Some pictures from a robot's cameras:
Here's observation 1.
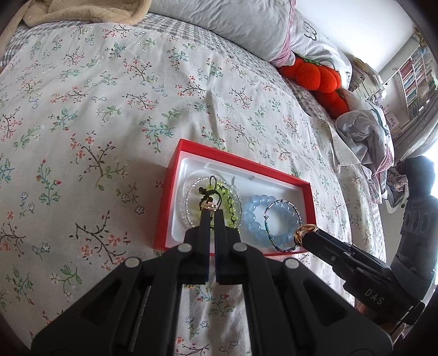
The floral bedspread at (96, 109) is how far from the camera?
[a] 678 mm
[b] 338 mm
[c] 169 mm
c
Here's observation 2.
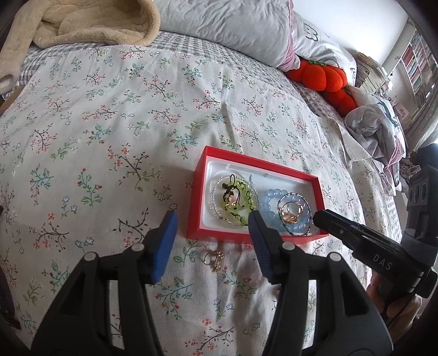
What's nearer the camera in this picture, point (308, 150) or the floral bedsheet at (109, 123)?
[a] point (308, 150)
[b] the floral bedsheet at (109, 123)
b
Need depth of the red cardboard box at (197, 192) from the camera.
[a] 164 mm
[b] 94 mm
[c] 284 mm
a
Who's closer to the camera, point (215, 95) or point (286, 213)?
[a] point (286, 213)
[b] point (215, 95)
a
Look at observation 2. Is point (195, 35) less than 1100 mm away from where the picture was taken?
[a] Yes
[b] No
a
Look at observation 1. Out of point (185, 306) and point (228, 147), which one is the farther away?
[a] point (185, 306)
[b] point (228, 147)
b
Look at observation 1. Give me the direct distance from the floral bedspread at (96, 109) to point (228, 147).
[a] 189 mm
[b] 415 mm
a
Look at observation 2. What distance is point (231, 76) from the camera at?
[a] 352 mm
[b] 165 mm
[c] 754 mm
a
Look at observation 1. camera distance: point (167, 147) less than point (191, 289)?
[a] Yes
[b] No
b
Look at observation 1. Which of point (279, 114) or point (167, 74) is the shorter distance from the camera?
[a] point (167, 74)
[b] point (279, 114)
a
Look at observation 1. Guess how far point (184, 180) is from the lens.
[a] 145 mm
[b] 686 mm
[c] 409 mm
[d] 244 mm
a
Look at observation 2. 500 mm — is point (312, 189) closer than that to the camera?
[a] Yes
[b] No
a
